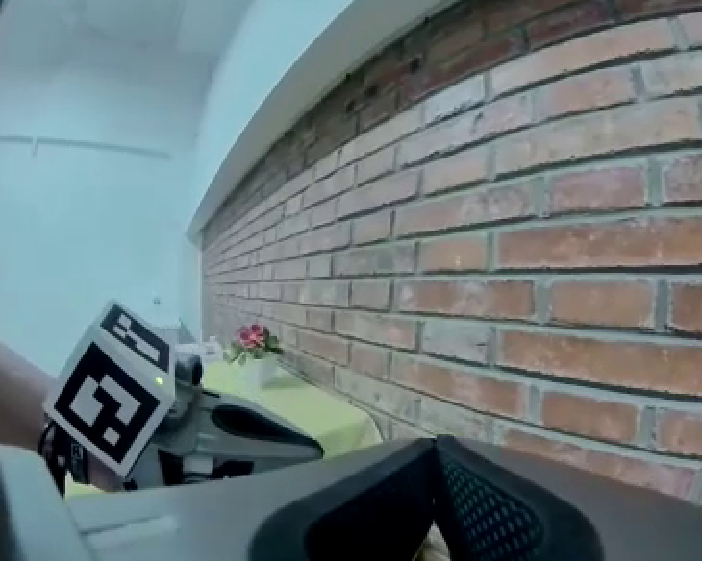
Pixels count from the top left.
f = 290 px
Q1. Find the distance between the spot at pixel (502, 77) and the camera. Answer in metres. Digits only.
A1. 0.306

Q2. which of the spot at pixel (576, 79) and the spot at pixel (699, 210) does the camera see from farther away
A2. spot at pixel (576, 79)

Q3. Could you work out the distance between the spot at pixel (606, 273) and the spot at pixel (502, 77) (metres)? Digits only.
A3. 0.290

